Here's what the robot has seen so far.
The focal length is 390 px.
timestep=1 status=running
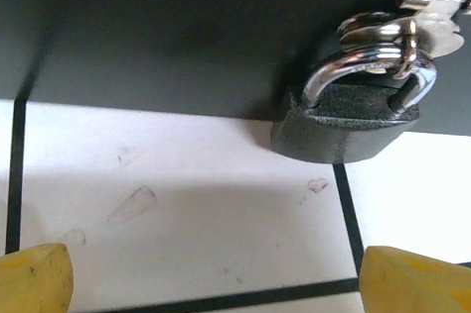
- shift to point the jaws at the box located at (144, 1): left: 0.014 metres, up: 0.060 metres
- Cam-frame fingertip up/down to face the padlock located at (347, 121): up
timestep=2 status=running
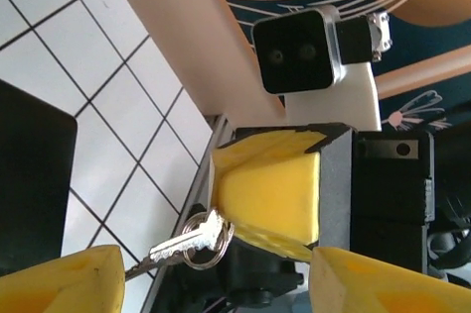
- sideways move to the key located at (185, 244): left: 0.010 metres
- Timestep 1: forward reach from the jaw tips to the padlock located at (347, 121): 0.017 metres
